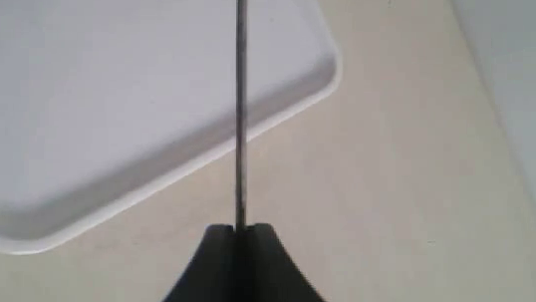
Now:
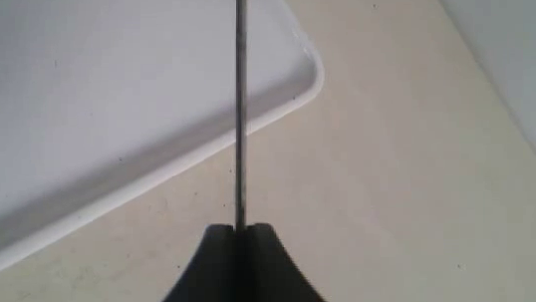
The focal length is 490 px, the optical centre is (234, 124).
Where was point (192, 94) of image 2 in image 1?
[232, 85]
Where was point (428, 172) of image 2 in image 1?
[419, 160]
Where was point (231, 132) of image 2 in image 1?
[261, 122]
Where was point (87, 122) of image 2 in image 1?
[149, 108]
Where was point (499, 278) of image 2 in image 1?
[464, 252]
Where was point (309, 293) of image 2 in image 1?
on the gripper
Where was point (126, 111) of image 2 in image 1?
[179, 99]
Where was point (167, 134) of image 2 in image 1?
[211, 120]
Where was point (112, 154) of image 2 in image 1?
[168, 137]
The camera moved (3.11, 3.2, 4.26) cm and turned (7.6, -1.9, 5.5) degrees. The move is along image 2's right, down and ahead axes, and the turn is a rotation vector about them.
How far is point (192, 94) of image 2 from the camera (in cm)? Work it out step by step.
In image 1: (232, 85)
Lens distortion: small
Corrected for the turn = (232, 85) rotated by (-7.6, 1.9, -5.5) degrees = (248, 150)
Shift in x = 248 - 192 = 56 px
Pixels from centre = 248 - 234 = 14 px
Depth = (focal length * move right - pixels from centre * move ahead) / shift = (490 * 3.11 - 14 * 4.26) / 56 = (1523.9 - 59.64) / 56 = 1464.26 / 56 = 26.1 cm
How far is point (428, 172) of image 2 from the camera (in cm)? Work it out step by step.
In image 1: (419, 160)
Lens distortion: small
Corrected for the turn = (419, 160) rotated by (-7.6, 1.9, -5.5) degrees = (447, 208)
Shift in y = 208 - 172 = 36 px
Pixels from centre = 208 - 124 = 84 px
Depth = (focal length * move down - pixels from centre * move ahead) / shift = (490 * 3.2 - 84 * 4.26) / 36 = (1568 - 357.84) / 36 = 1210.16 / 36 = 33.6 cm
